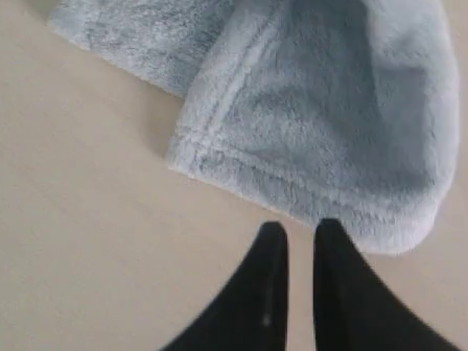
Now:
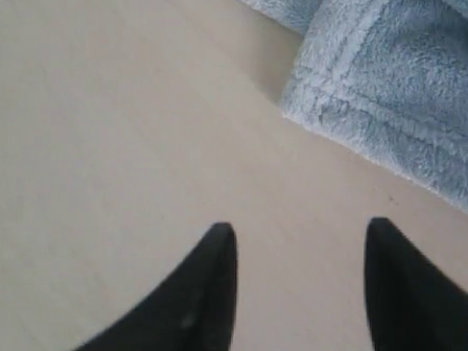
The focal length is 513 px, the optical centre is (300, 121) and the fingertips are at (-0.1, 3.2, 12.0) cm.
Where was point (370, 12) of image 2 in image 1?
[236, 80]
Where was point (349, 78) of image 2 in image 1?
[222, 133]
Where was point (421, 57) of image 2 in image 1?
[276, 114]
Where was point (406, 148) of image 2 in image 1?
[269, 186]
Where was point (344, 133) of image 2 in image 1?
[221, 178]
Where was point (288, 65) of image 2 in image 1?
[172, 125]
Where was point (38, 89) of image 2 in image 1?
out of view
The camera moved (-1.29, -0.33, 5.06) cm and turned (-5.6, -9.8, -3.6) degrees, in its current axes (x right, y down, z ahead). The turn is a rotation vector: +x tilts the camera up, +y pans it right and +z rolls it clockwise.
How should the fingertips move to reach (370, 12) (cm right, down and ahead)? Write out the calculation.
Match in image 1: (236, 80)
Lens distortion: small
Corrected for the turn = (236, 80) rotated by (5.6, 9.8, 3.6) degrees = (328, 28)
Parallax in x = 328 - 370 = -42 px
Pixels from centre = 328 - 300 = 28 px
Depth = (focal length * move right - pixels from centre * move ahead) / parallax = (513 * (-1.29) - 28 * 5.06) / (-42) = (-661.77 - 141.68) / (-42) = -803.45 / (-42) = 19.1 cm
Right of the camera = (x - centre x) * depth / focal length = (370 - 300) * 19.1 / 513 = 2.6 cm
Down from the camera = (y - centre y) * depth / focal length = (12 - 121) * 19.1 / 513 = -4.1 cm
Offset = (right, down, depth) - fingertips = (2.6, -4.1, 19.1) - (-0.1, 3.2, 12.0) = (2.7, -7.3, 7.1) cm
Would closing now pinch that exact spot? no
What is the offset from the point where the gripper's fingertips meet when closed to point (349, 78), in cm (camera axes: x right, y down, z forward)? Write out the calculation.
Match in image 1: (222, 133)
Lens distortion: small
Corrected for the turn = (222, 133) rotated by (5.6, 9.8, 3.6) degrees = (311, 81)
Parallax in x = 311 - 349 = -38 px
Pixels from centre = 311 - 300 = 11 px
Depth = (focal length * move right - pixels from centre * move ahead) / parallax = (513 * (-1.29) - 11 * 5.06) / (-38) = (-661.77 - 55.66) / (-38) = -717.43 / (-38) = 18.9 cm
Right of the camera = (x - centre x) * depth / focal length = (349 - 300) * 18.9 / 513 = 1.8 cm
Down from the camera = (y - centre y) * depth / focal length = (78 - 121) * 18.9 / 513 = -1.6 cm
Offset = (right, down, depth) - fingertips = (1.8, -1.6, 18.9) - (-0.1, 3.2, 12.0) = (1.9, -4.8, 6.9) cm
Would closing now pinch that exact spot? no
